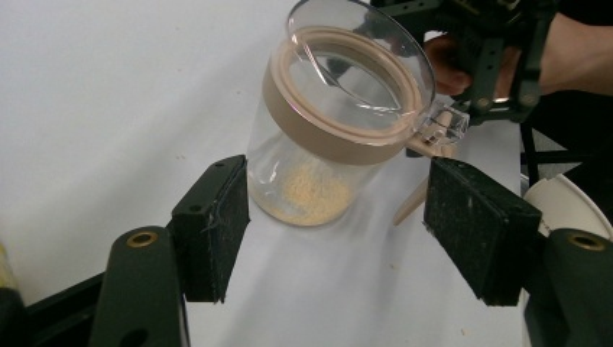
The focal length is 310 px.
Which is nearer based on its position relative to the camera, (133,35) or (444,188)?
(444,188)

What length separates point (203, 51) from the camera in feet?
0.861

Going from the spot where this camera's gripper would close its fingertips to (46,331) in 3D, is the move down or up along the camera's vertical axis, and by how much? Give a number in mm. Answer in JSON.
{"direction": "down", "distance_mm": 27}

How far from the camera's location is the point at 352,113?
0.144 meters

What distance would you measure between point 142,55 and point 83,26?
0.050 m

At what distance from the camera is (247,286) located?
17.5 centimetres

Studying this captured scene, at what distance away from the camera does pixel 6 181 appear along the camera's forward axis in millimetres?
167

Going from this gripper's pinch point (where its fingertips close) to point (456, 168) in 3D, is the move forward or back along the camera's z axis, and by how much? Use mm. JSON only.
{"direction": "back", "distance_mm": 19}

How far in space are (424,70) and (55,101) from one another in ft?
0.747

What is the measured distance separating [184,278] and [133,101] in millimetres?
186

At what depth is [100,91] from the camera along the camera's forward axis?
0.213 metres

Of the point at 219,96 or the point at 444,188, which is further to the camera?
the point at 219,96

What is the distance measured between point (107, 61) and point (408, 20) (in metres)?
0.216

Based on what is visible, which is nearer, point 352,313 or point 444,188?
point 444,188

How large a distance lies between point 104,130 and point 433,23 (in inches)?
8.87

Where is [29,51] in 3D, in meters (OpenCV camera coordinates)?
(-0.190, -0.084, 0.214)

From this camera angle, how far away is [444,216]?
0.094m

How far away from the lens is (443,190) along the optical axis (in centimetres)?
9.5

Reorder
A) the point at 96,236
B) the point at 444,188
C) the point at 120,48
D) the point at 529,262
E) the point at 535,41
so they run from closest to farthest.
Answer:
the point at 529,262
the point at 444,188
the point at 96,236
the point at 535,41
the point at 120,48

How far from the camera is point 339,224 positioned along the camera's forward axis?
0.701 ft

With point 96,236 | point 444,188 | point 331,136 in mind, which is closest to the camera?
point 444,188

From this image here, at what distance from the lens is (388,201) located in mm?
237

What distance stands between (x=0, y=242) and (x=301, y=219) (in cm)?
15.4

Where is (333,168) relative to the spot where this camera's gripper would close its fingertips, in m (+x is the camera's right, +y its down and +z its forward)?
(0.004, -0.005, 0.055)

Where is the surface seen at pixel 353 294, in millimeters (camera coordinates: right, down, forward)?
(29, 74, 191)

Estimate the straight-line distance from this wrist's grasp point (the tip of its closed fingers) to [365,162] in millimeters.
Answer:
53

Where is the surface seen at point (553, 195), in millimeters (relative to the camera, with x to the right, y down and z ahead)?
(224, 20, 282)
